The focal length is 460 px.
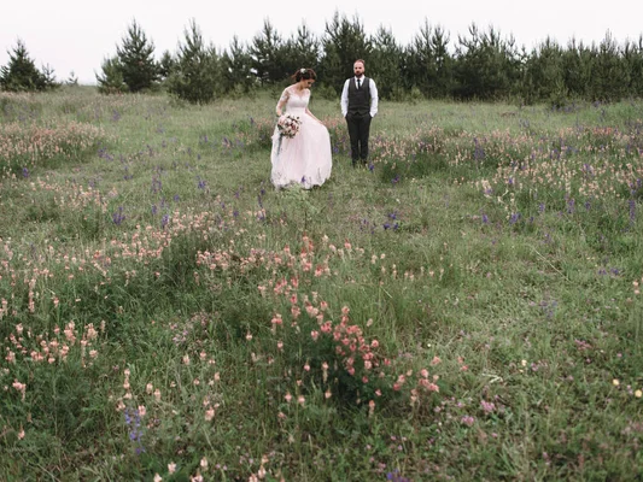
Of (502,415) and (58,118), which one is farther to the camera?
(58,118)

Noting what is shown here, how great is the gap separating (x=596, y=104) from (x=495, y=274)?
14511 millimetres

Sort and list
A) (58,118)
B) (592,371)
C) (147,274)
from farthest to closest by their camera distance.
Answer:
(58,118), (147,274), (592,371)

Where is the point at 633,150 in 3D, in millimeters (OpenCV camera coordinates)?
(5355, -1561, 7973)

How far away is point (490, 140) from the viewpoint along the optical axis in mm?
9310

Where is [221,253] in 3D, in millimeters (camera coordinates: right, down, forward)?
(-935, 118, 4331)

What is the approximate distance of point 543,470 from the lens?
228cm

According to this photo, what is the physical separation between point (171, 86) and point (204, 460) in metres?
19.7

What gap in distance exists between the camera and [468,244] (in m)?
4.82

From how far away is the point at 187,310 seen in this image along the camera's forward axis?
12.9 ft

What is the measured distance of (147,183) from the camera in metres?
8.21

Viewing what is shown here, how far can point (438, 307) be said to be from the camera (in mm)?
3669

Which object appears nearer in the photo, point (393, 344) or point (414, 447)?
point (414, 447)

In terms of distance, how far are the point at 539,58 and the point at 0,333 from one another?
2354cm

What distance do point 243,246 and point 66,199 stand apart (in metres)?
4.11

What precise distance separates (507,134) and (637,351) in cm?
737

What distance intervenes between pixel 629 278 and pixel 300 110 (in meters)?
5.85

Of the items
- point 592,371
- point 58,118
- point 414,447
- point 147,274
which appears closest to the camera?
point 414,447

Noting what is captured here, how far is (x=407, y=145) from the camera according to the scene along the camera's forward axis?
373 inches

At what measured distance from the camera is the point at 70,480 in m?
2.48

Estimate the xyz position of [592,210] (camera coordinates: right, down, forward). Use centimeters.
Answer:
(320, -36, 549)

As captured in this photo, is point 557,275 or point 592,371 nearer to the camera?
point 592,371

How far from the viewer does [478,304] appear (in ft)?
12.7
